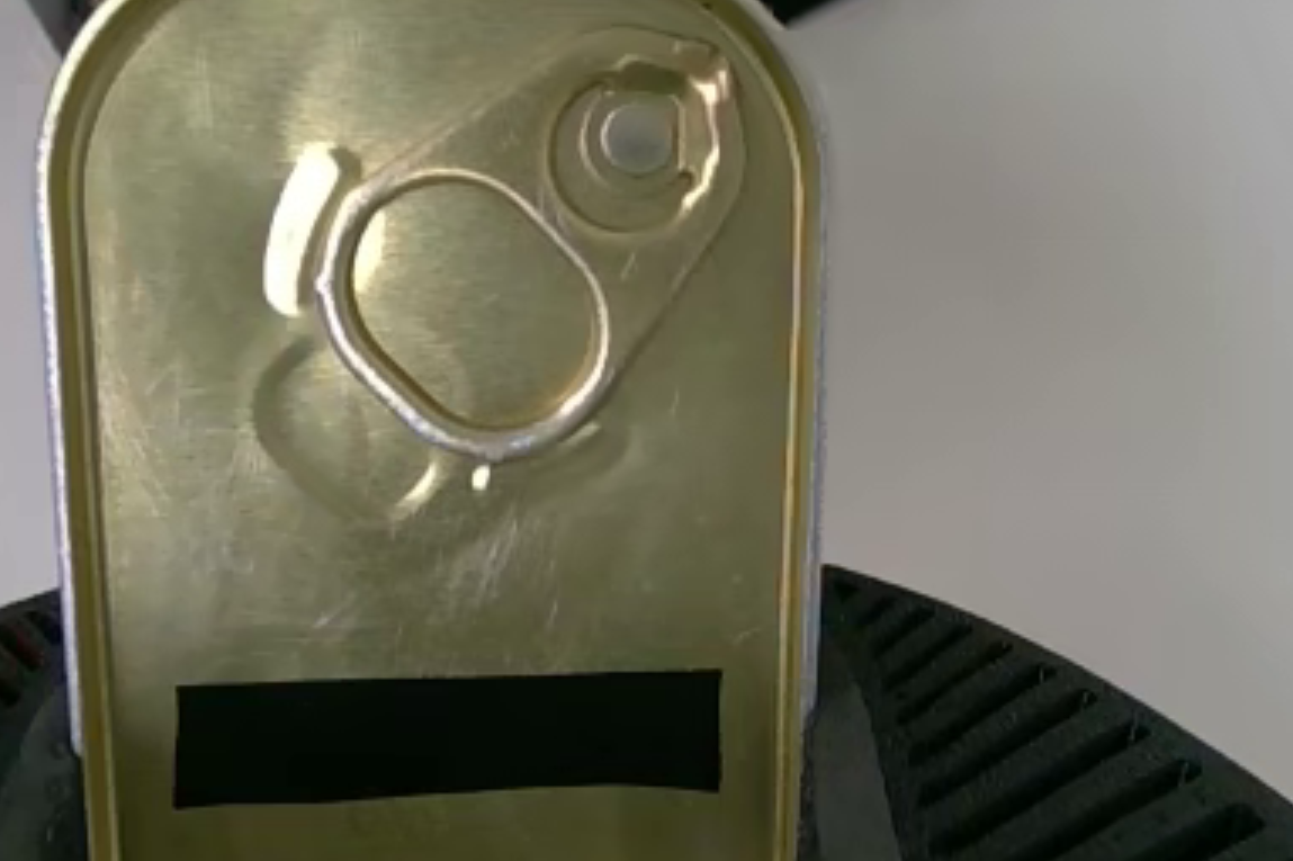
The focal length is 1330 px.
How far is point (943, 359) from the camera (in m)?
0.278
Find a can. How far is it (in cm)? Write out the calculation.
Position in the image: (433, 238)
Edge pixels: (65, 579), (815, 579)
Size in pixels = 815 - 65 = 750 px
Physical size ≈ 5.4 cm
Distance from the camera = focal length * physical size / size in pixels = 1330 * 5.4 / 750 = 9.6 cm
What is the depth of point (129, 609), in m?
0.095
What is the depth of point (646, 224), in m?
0.093
